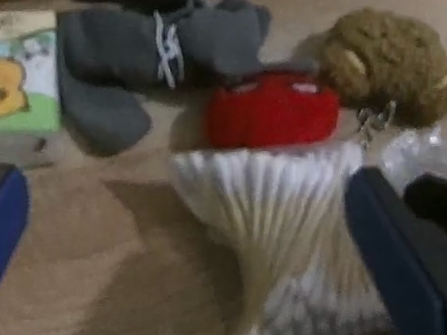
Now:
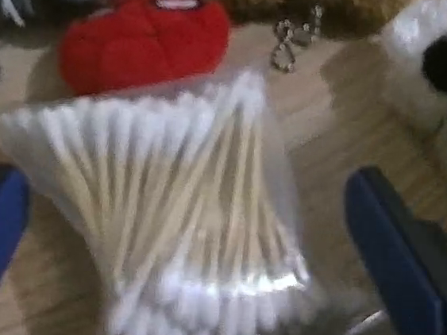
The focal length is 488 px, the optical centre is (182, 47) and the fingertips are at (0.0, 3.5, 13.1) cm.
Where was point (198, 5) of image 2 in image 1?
[318, 91]
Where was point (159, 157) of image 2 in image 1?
[297, 198]
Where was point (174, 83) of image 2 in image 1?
[301, 146]
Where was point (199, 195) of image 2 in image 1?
[322, 227]
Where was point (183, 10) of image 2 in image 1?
[308, 93]
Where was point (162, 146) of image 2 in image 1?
[300, 190]
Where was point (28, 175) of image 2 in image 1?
[190, 203]
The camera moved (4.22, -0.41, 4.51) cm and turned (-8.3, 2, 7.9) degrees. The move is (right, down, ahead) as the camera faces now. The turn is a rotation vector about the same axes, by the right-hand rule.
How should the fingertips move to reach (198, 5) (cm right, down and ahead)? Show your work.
Same point in image 1: (318, 91)
Lens distortion: small
Corrected for the turn = (318, 91) rotated by (8.3, -2, -7.9) degrees = (300, 3)
Parallax in x = 300 - 198 = 102 px
Pixels from centre = 300 - 182 = 118 px
Depth = (focal length * move right - pixels from centre * move ahead) / parallax = (488 * 4.22 - 118 * 4.51) / 102 = (2059.36 - 532.18) / 102 = 1527.18 / 102 = 15.0 cm
Right of the camera = (x - centre x) * depth / focal length = (198 - 182) * 15.0 / 488 = 0.5 cm
Down from the camera = (y - centre y) * depth / focal length = (5 - 47) * 15.0 / 488 = -1.3 cm
Offset = (right, down, depth) - fingertips = (0.5, -1.3, 15.0) - (0.0, 3.5, 13.1) = (0.5, -4.8, 1.9) cm
Between the fingers? no
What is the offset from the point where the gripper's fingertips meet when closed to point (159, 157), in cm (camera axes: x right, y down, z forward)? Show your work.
Same point in image 1: (297, 198)
Lens distortion: too large to triangulate
Depth ≈ 11.2 cm
Right of the camera = (x - centre x) * depth / focal length = (159 - 182) * 11.2 / 488 = -0.5 cm
Down from the camera = (y - centre y) * depth / focal length = (157 - 47) * 11.2 / 488 = 2.5 cm
Offset = (right, down, depth) - fingertips = (-0.5, 2.5, 11.2) - (0.0, 3.5, 13.1) = (-0.5, -1.0, -1.9) cm
Between the fingers? maybe
